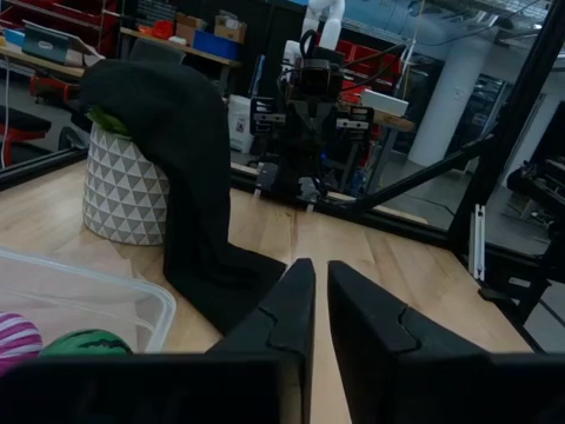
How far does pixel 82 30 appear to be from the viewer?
4.325m

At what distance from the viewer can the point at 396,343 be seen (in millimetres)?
61

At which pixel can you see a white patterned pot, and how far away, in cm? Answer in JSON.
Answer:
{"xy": [126, 187], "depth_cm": 43.6}

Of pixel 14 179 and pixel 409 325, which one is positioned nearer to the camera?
pixel 409 325

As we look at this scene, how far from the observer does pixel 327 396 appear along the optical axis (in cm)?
32.2

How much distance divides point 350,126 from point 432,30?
5.078 metres

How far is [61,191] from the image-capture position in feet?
1.817

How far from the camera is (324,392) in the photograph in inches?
12.80

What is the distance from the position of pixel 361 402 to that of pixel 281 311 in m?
0.025

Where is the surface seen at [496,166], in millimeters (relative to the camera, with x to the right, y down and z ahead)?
(426, -90, 751)

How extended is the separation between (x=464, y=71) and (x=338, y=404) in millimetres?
5441

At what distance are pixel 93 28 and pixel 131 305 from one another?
4.957 m

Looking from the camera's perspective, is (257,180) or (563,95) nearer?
(257,180)

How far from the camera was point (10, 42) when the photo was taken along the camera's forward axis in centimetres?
227.9

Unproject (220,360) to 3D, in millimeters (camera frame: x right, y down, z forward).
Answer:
(-6, 14, 35)

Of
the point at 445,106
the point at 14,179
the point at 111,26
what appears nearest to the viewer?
the point at 14,179

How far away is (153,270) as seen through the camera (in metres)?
0.426

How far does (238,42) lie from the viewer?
14.086 feet
